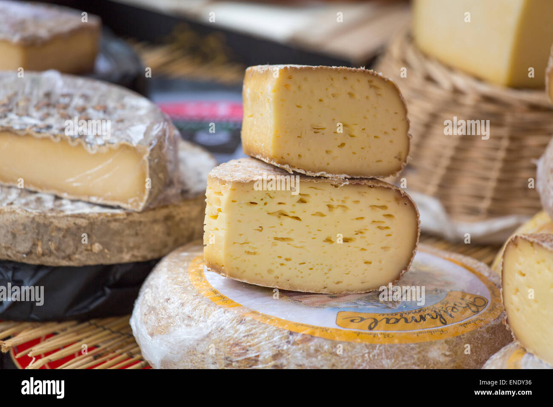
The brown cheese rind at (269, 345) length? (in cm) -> 25.3 centimeters
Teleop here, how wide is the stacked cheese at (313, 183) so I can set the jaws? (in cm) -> 14.3 centimeters
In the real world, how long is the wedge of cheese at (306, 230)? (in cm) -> 15.0 centimeters
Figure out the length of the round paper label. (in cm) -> 21.8 centimeters
